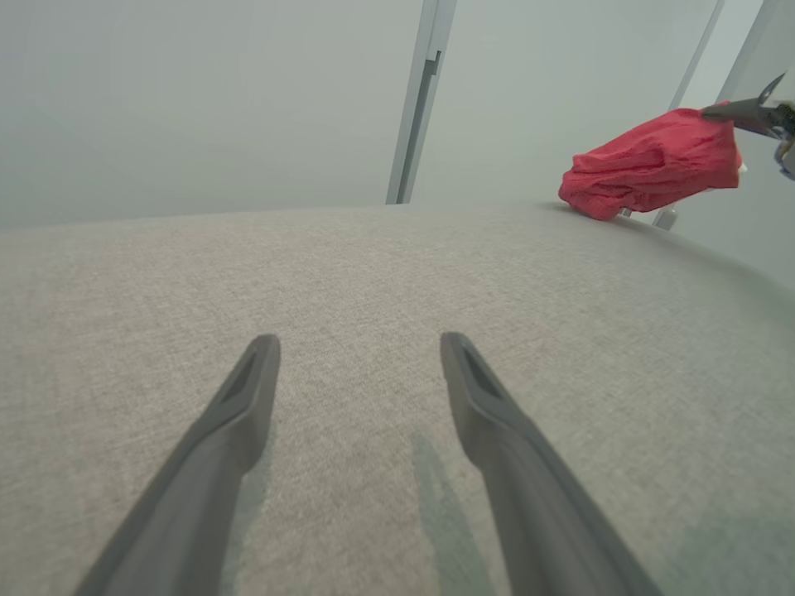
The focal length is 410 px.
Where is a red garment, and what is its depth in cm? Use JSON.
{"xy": [674, 158], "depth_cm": 34.9}
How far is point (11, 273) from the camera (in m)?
0.169
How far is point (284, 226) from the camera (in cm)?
26.3
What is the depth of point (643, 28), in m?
0.902
